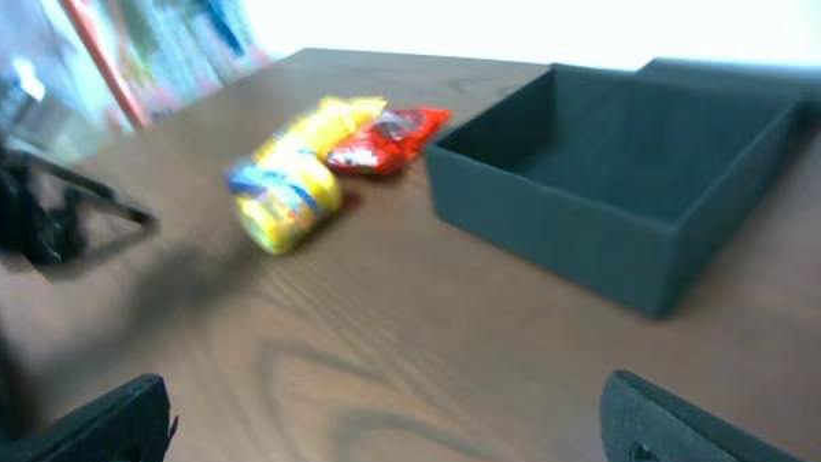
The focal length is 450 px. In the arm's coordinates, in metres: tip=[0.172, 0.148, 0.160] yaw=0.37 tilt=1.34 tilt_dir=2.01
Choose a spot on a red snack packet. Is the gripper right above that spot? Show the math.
Red snack packet: at (374, 152)
Going straight down, the gripper lands: below the picture
Error right in the picture ≈ -0.042 m
Error up in the picture ≈ 0.381 m
Picture right, in the arm's axes = (cos(yaw), sin(yaw)) = (cos(0.37), sin(0.37)) = (0.932, 0.362)
Picture up, in the arm's axes = (-sin(yaw), cos(yaw)) = (-0.362, 0.932)
Move = error right × picture right + error up × picture up = -0.042 × (0.932, 0.362) + 0.381 × (-0.362, 0.932) = (-0.177, 0.340) m
New position = tip + move = (0.172, 0.148) + (-0.177, 0.340) = (-0.005, 0.488) m
Distance to move = √((-0.177)² + 0.340²) = 0.383 m
Lined up (within 0.02 m)? 0.383 ≥ 0.02, so no
